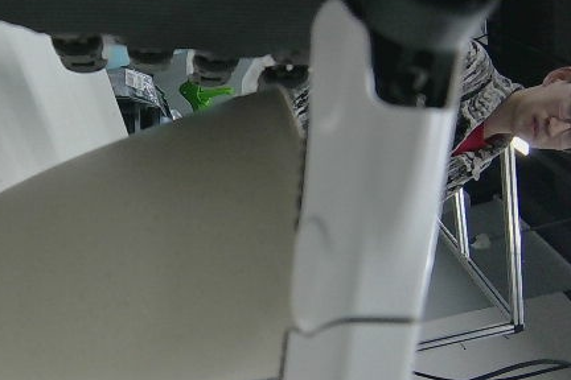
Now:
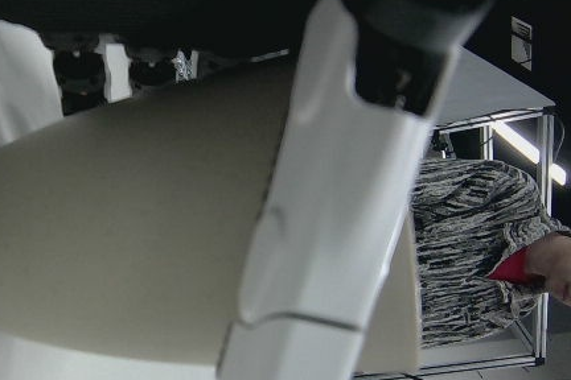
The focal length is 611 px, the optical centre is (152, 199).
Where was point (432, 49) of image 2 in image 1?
on the gripper
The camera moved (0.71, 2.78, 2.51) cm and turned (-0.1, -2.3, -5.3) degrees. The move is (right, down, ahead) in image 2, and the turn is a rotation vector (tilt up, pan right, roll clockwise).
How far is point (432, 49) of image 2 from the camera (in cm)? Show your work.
In image 1: it moves with the camera, so can't triangulate
Depth by eye ≈ 7.8 cm
